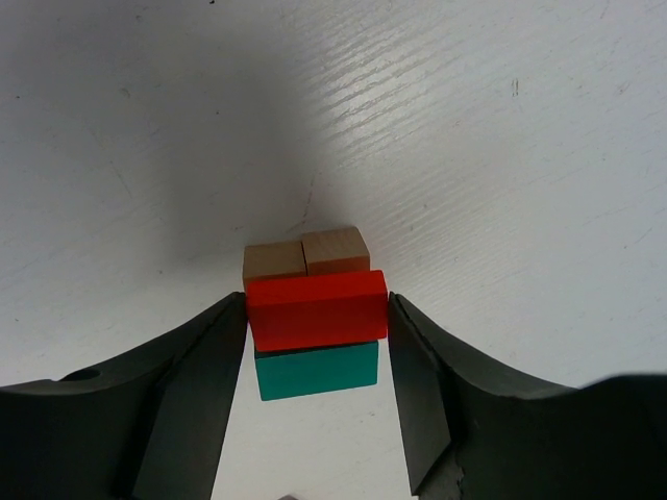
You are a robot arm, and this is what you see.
is the tan block @ 339,250 narrow enough for a gripper opening of 10 mm?
A) No
B) Yes
A
Using the teal block @ 288,374 as the origin, is the tan block @ 339,250 up or down along the image's vertical axis?
A) down
B) up
B
How far should the teal block @ 288,374 move left/right, up/down and forward/back, in the camera's frame, to reach where the red block @ 327,309 is?
A) 16 mm to the right, 28 mm down, 17 mm back
B) 16 mm to the right, 28 mm up, 17 mm back
B
